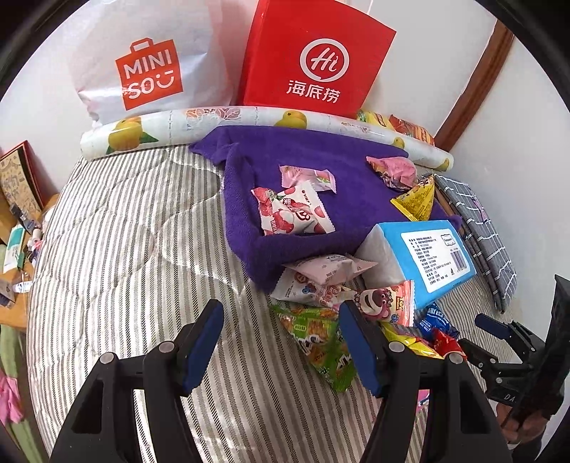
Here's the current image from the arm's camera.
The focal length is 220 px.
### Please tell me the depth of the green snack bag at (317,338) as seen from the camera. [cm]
Close to 15.5 centimetres.

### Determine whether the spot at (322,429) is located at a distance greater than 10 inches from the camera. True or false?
false

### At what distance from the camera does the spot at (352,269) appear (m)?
The spot at (352,269) sits about 0.176 metres away.

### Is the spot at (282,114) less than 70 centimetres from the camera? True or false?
true

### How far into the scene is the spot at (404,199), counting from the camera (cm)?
It's 29.7 centimetres away.

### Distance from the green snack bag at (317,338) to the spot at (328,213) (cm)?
About 15.1 centimetres.

